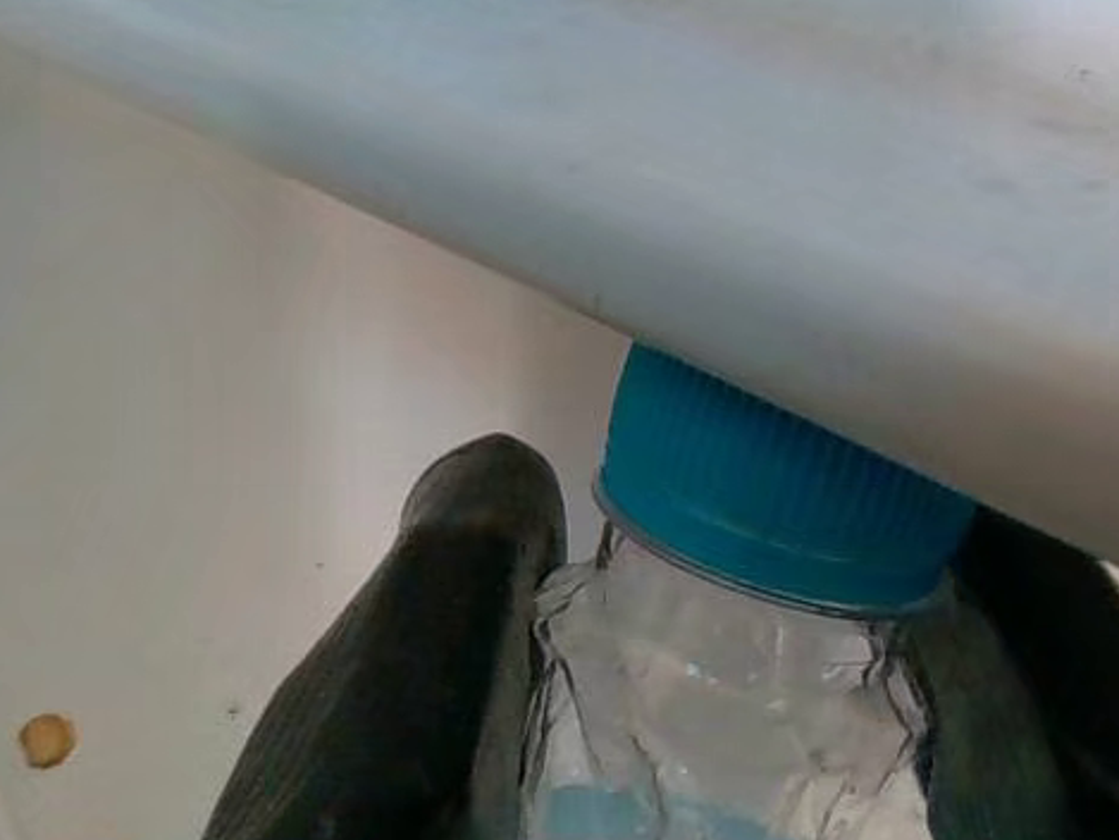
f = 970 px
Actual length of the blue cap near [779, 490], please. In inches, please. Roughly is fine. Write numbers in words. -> one inch
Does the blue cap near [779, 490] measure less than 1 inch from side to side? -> yes
